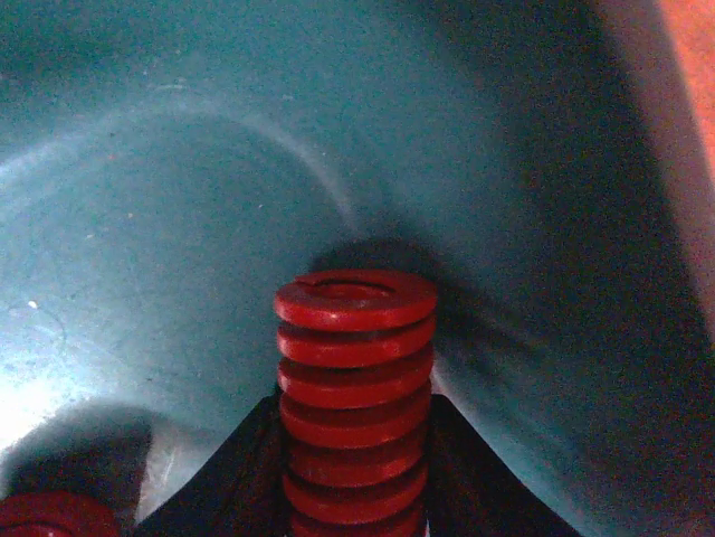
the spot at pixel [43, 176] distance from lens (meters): 0.075
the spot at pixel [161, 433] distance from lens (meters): 0.090
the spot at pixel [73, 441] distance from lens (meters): 0.086
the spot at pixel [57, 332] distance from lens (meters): 0.081
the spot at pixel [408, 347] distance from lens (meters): 0.072
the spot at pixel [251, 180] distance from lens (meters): 0.084
